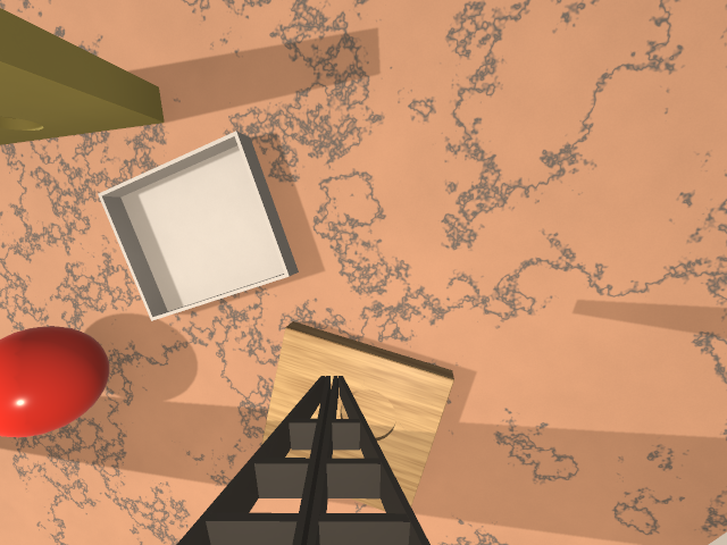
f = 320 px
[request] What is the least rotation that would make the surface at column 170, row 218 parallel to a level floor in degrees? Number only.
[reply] 0
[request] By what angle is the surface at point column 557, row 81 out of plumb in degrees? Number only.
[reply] 90
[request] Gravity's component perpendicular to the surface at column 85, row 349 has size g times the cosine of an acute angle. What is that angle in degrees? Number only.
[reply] 74
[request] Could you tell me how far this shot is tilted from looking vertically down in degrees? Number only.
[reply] 14
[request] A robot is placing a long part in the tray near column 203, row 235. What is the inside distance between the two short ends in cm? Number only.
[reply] 9.6
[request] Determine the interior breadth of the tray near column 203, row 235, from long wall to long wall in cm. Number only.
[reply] 8.0
